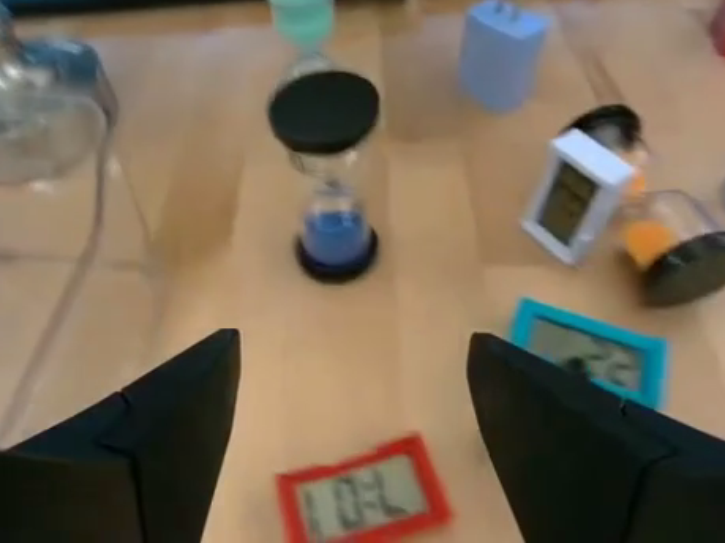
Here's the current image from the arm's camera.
With respect to the fingers, the toppled orange hourglass is located on the right.
In the pointing direction, the distance still to close between the jaws and the toppled orange hourglass is 0.12 meters.
Measured along the approach axis, the fingertips are short of the white clock located at 572,198 by 0.14 meters.
The lateral and vertical move bringing the gripper in line with the white clock located at 572,198 is 0.12 meters to the right and 0.00 meters up.
Weighing the small red clock located at 367,501 against the teal clock located at 593,351, the one closer to the hand is the small red clock.
